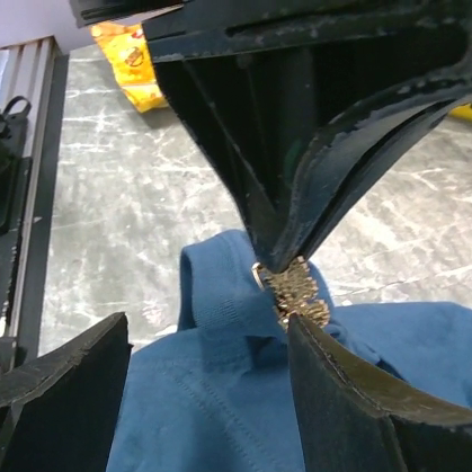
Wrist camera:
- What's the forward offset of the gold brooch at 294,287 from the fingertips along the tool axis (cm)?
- The remaining forward travel before the fingers are even with the gold brooch at 294,287 is 1.1 cm.
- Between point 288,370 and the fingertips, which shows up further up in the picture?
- The fingertips are further up in the picture.
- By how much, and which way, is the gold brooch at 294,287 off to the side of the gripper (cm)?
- Measured left/right from the fingertips, the gold brooch at 294,287 sits 3.0 cm right.
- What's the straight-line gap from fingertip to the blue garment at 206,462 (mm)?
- The blue garment at 206,462 sits 59 mm from the gripper's fingertips.
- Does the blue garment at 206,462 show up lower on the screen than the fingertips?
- Yes.
